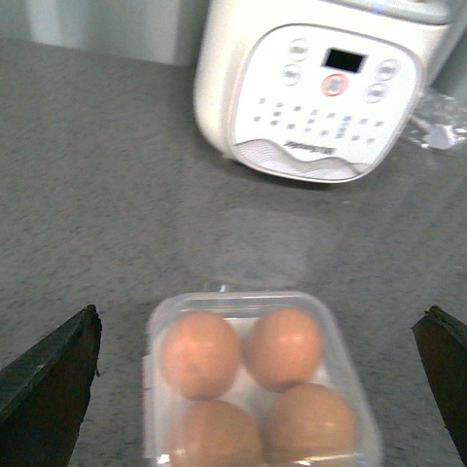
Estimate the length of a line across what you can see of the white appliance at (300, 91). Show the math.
Physical size: about 19.2 cm
Opposite edges: (195, 91), (419, 91)
Size in the image = 419 - 195 = 224 px
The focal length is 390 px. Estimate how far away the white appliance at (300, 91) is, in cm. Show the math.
Depth = focal length * physical size / size in the image = 390 * 19.2 / 224 = 33.4 cm
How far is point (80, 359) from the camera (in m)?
0.087
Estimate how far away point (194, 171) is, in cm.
38.7
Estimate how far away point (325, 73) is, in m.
0.307
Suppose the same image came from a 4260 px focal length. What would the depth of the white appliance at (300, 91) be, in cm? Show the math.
Depth = focal length * physical size / size in the image = 4260 * 19.2 / 224 = 365.1 cm
